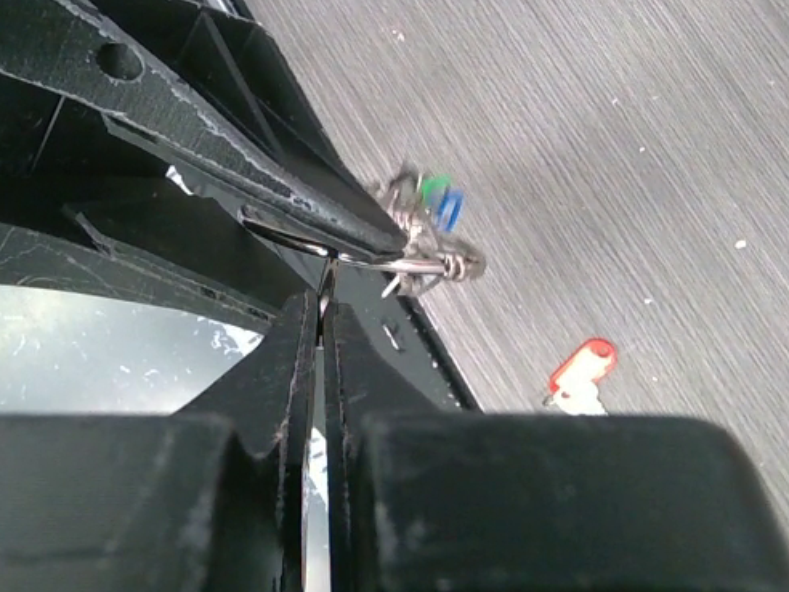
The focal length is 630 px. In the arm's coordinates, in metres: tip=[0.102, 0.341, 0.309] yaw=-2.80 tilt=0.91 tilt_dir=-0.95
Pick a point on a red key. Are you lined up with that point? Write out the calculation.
Red key: at (581, 366)
Spot straight below the gripper: (470, 259)
Error right in the image ≈ 0.071 m
Error up in the image ≈ -0.068 m
Image right, in the arm's axes = (cos(yaw), sin(yaw)) = (cos(-2.80), sin(-2.80)) = (-0.942, -0.335)
Image up, in the arm's axes = (-sin(yaw), cos(yaw)) = (0.335, -0.942)
Move = error right × image right + error up × image up = 0.071 × (-0.942, -0.335) + (-0.068) × (0.335, -0.942) = (-0.090, 0.040) m
Goal = tip + move = (0.102, 0.341) + (-0.090, 0.040) = (0.012, 0.381) m
Distance to move = √((-0.090)² + 0.040²) = 0.098 m
Lined up (within 0.02 m)? 0.098 ≥ 0.02, so no
